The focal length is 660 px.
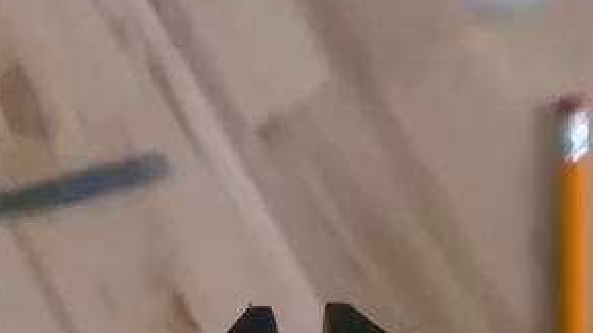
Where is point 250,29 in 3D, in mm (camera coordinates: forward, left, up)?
(242, 17, 49)

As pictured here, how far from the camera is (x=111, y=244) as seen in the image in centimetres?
24.5

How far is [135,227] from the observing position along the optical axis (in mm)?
244

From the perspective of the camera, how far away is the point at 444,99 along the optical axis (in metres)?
0.230

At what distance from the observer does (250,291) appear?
236mm

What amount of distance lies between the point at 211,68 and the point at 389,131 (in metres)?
0.068

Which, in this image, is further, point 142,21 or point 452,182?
point 142,21

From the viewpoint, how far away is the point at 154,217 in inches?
9.57

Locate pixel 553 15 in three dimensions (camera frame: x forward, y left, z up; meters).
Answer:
(0.226, -0.082, 0.048)

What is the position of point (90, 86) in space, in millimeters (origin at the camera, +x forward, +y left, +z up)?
(250, 79, 31)

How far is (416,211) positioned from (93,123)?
0.407 feet

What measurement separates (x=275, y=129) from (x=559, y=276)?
106 mm

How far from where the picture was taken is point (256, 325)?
0.306 feet

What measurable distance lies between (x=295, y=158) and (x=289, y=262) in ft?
0.121

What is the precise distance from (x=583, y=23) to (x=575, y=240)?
0.069 m

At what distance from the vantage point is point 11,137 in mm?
255

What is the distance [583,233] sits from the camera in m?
0.217

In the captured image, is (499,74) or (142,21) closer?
(499,74)

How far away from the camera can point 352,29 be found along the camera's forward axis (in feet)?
0.776

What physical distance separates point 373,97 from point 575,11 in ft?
0.224

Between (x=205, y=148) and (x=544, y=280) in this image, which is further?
(x=205, y=148)
